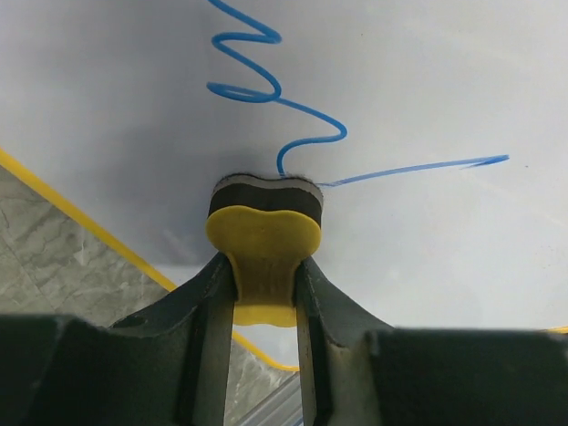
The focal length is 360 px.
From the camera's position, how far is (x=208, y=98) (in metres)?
0.112

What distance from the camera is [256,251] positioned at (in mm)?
121

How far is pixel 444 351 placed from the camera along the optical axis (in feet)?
0.107

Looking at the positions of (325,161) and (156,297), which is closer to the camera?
(325,161)

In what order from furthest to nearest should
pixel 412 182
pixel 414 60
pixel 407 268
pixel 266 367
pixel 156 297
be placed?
pixel 266 367 > pixel 156 297 > pixel 407 268 > pixel 412 182 > pixel 414 60

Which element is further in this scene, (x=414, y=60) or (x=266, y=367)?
(x=266, y=367)

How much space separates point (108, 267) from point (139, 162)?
0.235 ft

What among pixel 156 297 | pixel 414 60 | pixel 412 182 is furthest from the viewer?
pixel 156 297

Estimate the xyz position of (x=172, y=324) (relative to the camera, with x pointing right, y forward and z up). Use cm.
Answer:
(-2.3, 7.3, -2.3)

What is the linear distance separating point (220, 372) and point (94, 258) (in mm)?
102

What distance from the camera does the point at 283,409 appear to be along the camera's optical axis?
12.77 inches

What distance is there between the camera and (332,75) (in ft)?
0.342

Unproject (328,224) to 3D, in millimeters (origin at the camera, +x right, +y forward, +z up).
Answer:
(17, 138, -5)

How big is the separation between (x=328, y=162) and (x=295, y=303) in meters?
0.054

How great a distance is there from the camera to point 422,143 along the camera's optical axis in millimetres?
116

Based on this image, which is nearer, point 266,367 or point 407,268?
point 407,268

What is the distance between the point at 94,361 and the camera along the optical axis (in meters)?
0.040

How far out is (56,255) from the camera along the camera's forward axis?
0.159 meters

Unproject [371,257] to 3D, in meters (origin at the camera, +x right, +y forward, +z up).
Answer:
(0.036, 0.148, -0.019)

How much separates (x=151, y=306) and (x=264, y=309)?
0.059 metres

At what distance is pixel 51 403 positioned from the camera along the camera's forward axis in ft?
0.108

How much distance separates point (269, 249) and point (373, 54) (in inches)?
2.66
